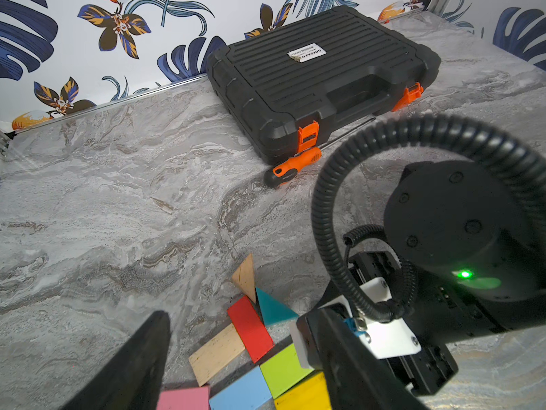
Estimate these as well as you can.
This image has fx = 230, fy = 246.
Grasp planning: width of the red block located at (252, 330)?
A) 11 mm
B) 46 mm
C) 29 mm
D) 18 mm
C)
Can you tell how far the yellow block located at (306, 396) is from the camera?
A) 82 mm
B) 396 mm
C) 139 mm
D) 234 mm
D)
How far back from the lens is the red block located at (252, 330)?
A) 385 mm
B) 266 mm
B)
